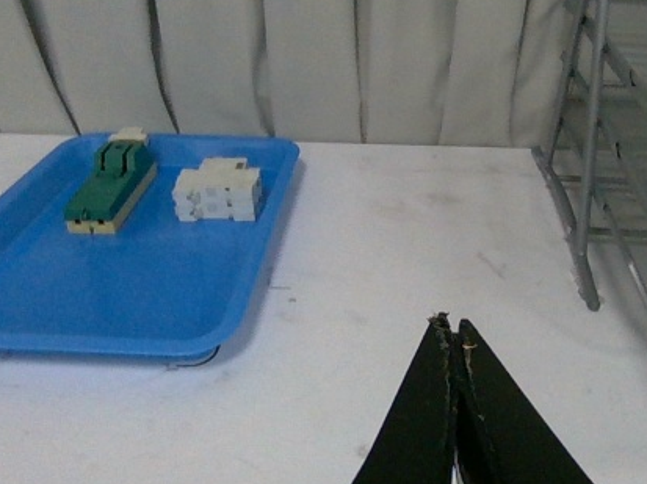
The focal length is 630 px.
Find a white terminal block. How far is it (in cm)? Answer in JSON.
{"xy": [216, 190], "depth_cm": 59.6}
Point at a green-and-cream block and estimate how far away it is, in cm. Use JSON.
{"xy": [113, 187], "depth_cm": 60.6}
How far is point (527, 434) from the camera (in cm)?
7.3
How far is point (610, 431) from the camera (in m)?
0.406
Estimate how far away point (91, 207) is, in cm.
58.1
